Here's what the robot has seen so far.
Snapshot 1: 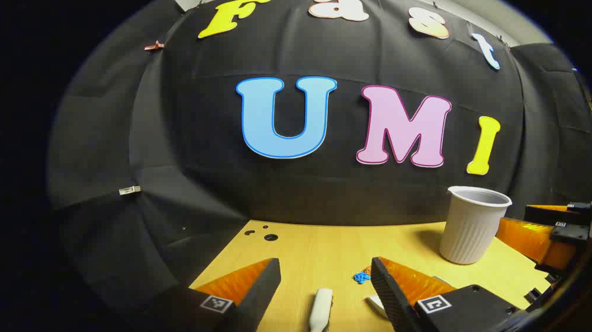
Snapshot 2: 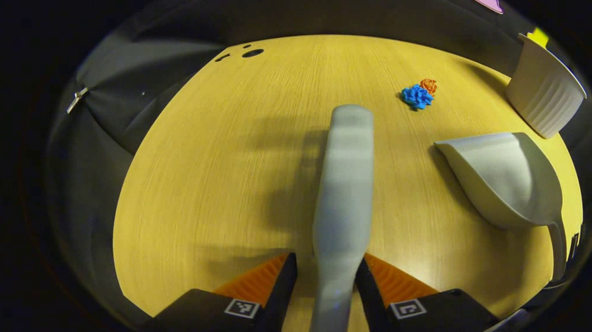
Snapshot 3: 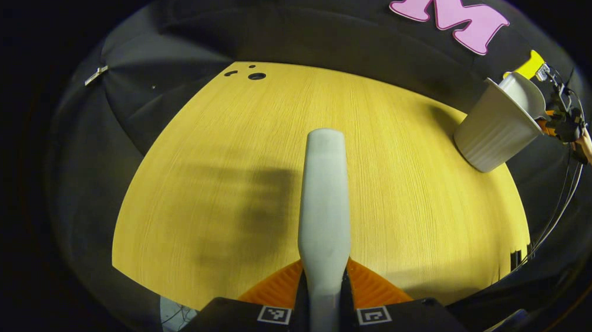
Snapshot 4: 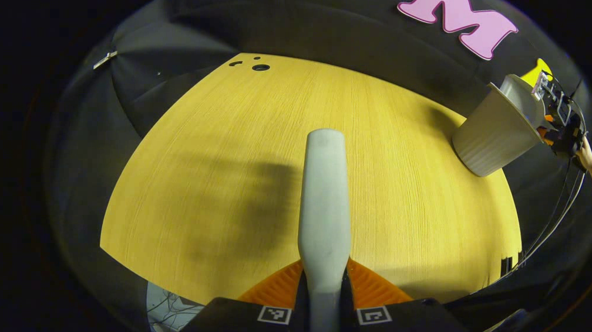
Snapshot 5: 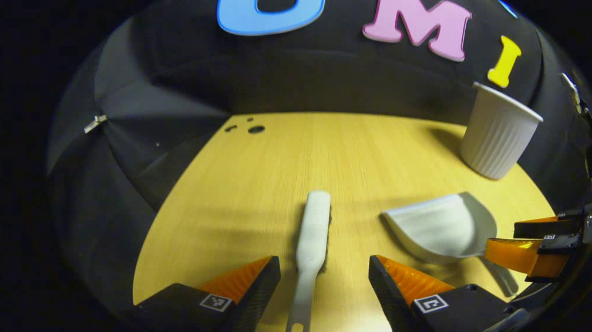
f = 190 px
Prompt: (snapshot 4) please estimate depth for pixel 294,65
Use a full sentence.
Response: The distance from the camera to pixel 294,65 comes out to 56.0 cm.

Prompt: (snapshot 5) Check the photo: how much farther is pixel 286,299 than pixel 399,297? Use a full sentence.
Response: The offset in depth of pixel 286,299 relative to pixel 399,297 is 12.4 cm.

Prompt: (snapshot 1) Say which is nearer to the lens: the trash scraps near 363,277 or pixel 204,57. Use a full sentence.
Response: Looking at the trash scraps near 363,277 and pixel 204,57, the camera sits closer to the trash scraps near 363,277.

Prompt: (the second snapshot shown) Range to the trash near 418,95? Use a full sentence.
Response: The estimated depth of the trash near 418,95 from the camera is 20.2 cm.

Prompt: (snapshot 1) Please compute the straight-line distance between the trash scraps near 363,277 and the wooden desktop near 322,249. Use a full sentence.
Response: The distance separating the trash scraps near 363,277 and the wooden desktop near 322,249 is roughly 19.8 cm.

